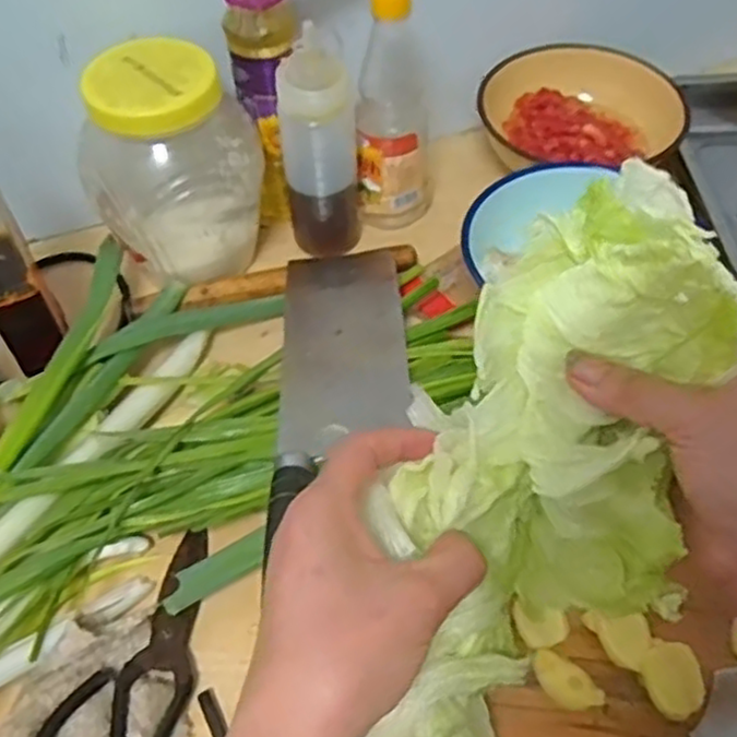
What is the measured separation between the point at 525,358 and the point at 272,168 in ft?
1.329

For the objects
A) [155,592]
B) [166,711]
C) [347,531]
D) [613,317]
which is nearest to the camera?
[347,531]

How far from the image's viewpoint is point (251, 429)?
0.512 metres

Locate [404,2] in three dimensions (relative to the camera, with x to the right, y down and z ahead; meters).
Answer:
(0.025, -0.253, 0.541)

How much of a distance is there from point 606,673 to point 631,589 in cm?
16.9

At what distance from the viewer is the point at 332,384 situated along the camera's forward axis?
0.526m

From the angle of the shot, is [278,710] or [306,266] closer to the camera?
[278,710]

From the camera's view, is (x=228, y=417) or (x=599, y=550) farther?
(x=228, y=417)

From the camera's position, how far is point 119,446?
0.507 metres

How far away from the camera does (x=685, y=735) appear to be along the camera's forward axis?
0.410 metres

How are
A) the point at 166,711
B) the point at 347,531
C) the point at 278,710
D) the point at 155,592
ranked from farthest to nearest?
the point at 155,592 > the point at 166,711 > the point at 347,531 > the point at 278,710

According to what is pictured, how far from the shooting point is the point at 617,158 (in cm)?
65.1

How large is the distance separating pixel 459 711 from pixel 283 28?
1.582 feet

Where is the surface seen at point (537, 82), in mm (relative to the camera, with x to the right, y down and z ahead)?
(163, -276, 751)

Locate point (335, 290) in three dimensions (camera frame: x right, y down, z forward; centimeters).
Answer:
(-2.6, -6.0, 60.3)

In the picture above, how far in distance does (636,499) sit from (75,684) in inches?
12.93

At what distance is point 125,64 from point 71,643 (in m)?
0.374

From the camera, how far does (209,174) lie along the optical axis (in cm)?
54.6

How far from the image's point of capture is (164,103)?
50.3 cm

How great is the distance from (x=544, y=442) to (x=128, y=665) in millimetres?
294

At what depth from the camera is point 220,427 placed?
512mm

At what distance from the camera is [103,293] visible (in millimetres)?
584

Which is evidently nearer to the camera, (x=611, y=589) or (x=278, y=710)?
(x=278, y=710)
